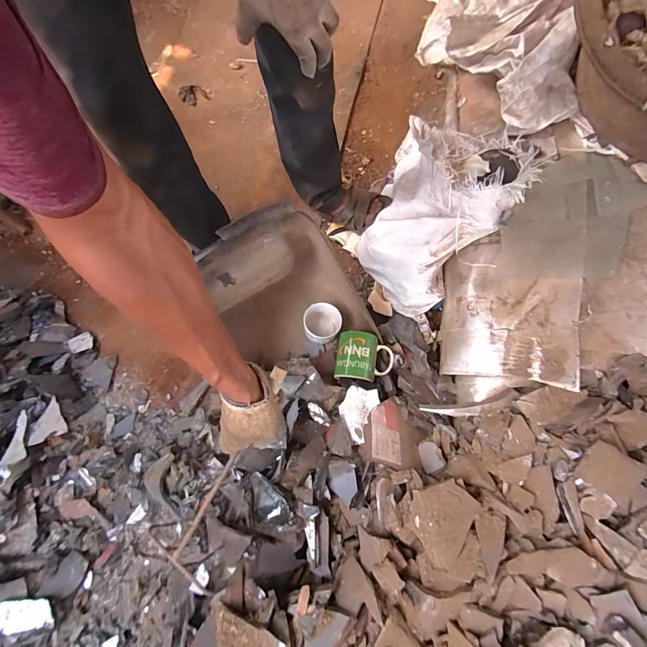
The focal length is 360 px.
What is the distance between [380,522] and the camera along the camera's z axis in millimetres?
547

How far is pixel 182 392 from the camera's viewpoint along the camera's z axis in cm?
78.8

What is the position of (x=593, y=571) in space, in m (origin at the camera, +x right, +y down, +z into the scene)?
(0.375, 0.345, 0.497)

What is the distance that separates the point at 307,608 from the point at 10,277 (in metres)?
0.953

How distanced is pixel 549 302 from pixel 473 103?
1.799 feet

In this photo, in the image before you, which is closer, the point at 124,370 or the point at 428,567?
the point at 428,567

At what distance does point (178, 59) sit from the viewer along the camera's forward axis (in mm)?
1092

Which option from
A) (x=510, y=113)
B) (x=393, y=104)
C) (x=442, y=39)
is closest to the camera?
(x=510, y=113)

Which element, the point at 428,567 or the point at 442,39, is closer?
the point at 428,567

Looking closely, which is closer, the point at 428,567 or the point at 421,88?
the point at 428,567

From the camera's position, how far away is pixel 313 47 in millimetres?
498

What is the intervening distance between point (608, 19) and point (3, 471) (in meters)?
1.267

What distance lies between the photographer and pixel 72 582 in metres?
0.620

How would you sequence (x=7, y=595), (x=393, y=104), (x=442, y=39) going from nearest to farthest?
(x=7, y=595), (x=442, y=39), (x=393, y=104)

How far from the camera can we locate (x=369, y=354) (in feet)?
2.392

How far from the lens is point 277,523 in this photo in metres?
0.604

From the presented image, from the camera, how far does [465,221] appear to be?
2.267 feet

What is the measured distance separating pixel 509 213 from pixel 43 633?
3.585 feet

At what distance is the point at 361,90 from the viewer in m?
1.063

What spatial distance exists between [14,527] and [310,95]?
90.8cm

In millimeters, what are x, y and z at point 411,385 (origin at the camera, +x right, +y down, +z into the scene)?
(171, 121, 693)

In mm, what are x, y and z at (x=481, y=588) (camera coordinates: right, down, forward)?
(216, 362, 489)

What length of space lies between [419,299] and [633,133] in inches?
18.11
